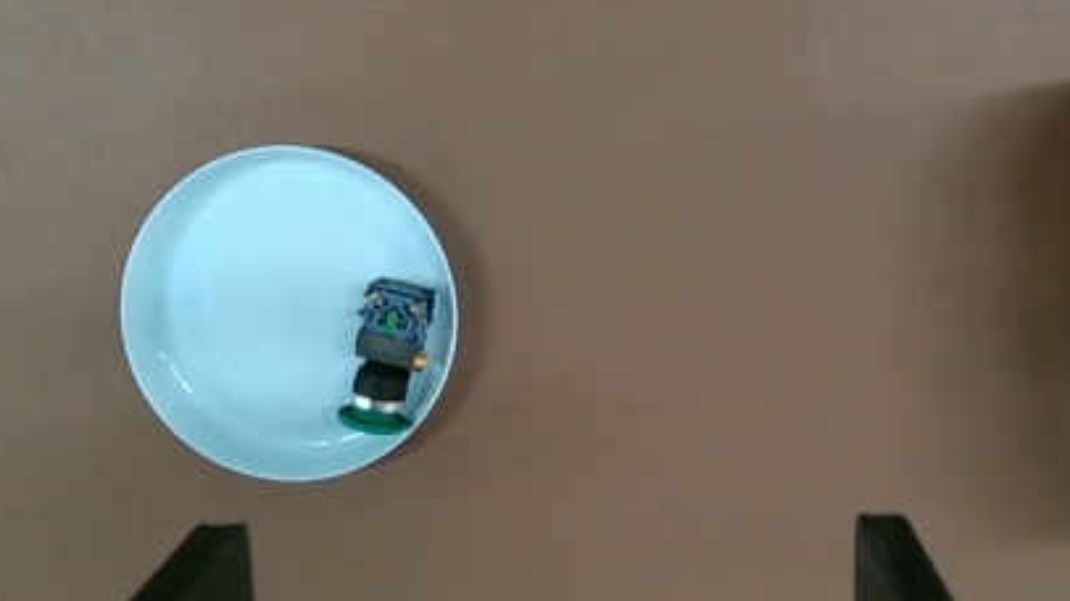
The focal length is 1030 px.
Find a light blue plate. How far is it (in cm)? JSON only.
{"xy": [251, 264], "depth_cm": 56.7}
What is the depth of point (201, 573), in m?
0.13
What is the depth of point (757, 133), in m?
0.56
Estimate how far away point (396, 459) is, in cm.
57.3
